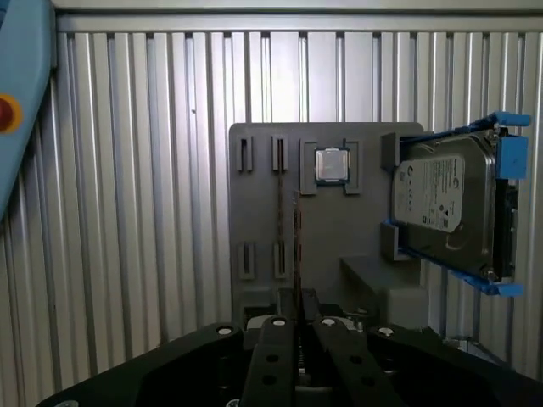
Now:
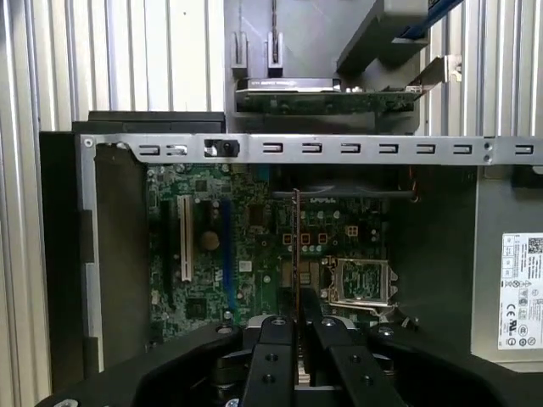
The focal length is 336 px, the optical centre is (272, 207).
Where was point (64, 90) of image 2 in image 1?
[77, 284]
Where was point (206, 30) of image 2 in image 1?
[214, 228]
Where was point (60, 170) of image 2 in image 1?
out of view
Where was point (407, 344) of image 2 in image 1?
on the gripper
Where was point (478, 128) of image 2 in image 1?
[474, 311]
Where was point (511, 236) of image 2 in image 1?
out of view
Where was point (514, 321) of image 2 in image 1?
out of view
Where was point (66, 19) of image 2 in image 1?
[79, 219]
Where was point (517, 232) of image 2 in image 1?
out of view
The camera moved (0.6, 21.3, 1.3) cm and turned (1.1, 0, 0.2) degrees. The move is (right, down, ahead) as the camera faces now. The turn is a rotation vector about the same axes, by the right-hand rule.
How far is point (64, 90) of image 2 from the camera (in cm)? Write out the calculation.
Match in image 1: (77, 284)
Lens distortion: small
Without the rotation = (77, 284) rotated by (-1.1, 0, -0.2) degrees = (76, 292)
Parallax in y = 292 − 90 = 202 px
Pixels from centre = 292 − 207 = 85 px
Depth = (focal length × move down − pixels from centre × move ahead) / parallax = (336 × 21.3 − 85 × 1.3) / 202 = (7156.8 − 110.5) / 202 = 7046.3 / 202 = 34.9 cm
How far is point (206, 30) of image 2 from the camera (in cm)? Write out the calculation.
Match in image 1: (214, 228)
Lens distortion: small
Without the rotation = (214, 228) rotated by (-1.1, 0, -0.2) degrees = (214, 235)
Parallax in y = 235 − 30 = 205 px
Pixels from centre = 235 − 207 = 28 px
Depth = (focal length × move down − pixels from centre × move ahead) / parallax = (336 × 21.3 − 28 × 1.3) / 205 = (7156.8 − 36.4) / 205 = 7120.4 / 205 = 34.7 cm
